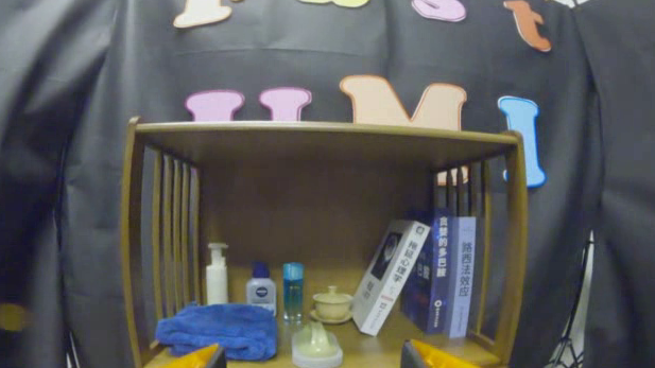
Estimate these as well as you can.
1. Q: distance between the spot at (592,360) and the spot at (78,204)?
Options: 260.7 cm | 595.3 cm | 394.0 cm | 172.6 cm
172.6 cm
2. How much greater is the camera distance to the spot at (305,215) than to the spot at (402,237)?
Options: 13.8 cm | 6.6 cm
13.8 cm
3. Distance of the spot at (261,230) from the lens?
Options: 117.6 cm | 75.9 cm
75.9 cm
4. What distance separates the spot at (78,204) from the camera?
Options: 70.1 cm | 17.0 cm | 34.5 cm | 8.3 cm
70.1 cm
